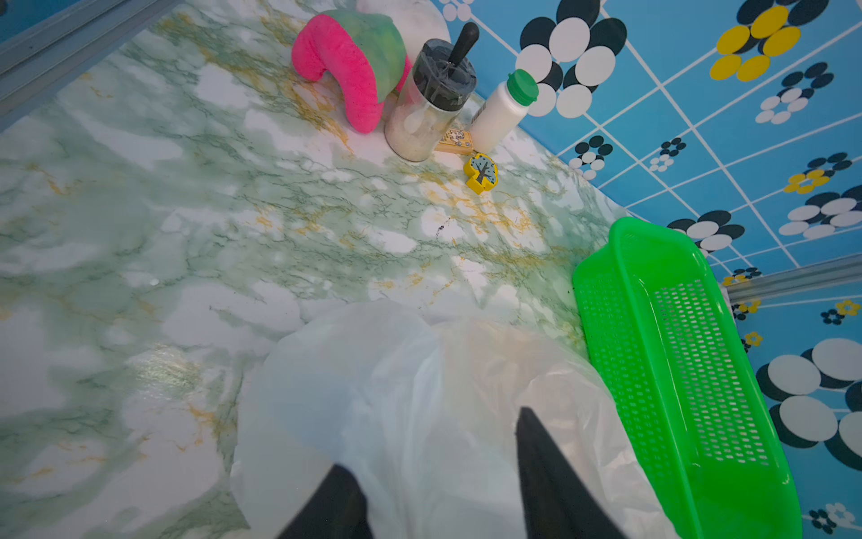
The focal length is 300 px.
Which is farther from the spot the photo was taken from, the plush seen at (348,43) or the bottle seen at (504,109)? Answer in a sentence.
Of the plush seen at (348,43) and the bottle seen at (504,109), the camera is farther from the bottle.
Planning a pinch grasp: is the bottle seen at (504,109) narrower than the 9.3 cm finger gap? Reply YES or NO.
YES.
i need the depth for the green basket
Round it. Answer in a sentence.
The distance from the camera to the green basket is 51 cm.
